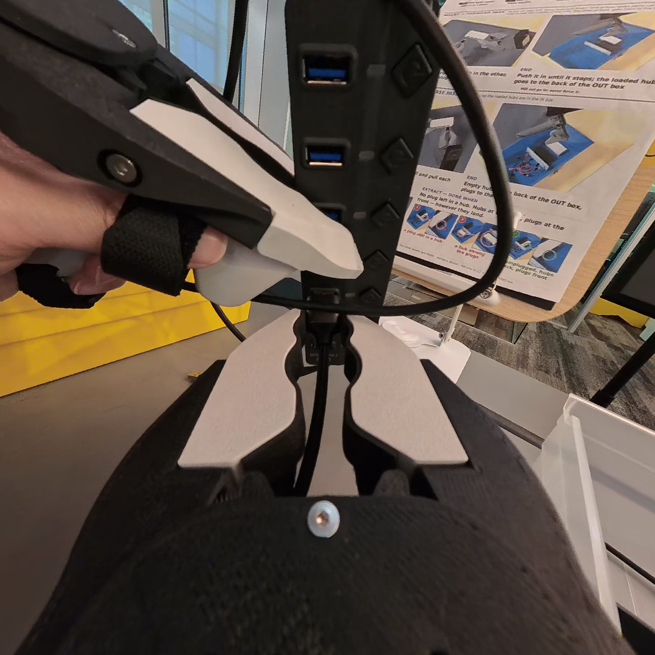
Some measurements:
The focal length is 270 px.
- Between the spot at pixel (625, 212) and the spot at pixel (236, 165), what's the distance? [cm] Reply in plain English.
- The direct distance between the spot at pixel (625, 212) and the spot at pixel (236, 165) works out to 35.9 cm.
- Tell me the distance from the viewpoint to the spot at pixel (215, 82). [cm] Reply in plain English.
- In camera coordinates, the spot at pixel (215, 82) has a depth of 260.1 cm.
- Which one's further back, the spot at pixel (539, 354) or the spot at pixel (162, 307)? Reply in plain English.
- Given the spot at pixel (539, 354) and the spot at pixel (162, 307), the farther one from the lens is the spot at pixel (539, 354).
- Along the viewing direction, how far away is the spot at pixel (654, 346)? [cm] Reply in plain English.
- The estimated depth of the spot at pixel (654, 346) from the camera is 62.6 cm.
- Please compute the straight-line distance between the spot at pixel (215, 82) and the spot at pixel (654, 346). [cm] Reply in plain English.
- The real-world distance between the spot at pixel (215, 82) and the spot at pixel (654, 346) is approximately 357.2 cm.
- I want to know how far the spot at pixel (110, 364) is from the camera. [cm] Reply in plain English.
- In camera coordinates, the spot at pixel (110, 364) has a depth of 28.1 cm.
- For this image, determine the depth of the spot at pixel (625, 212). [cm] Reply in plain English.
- The z-distance from the camera to the spot at pixel (625, 212) is 25.8 cm.
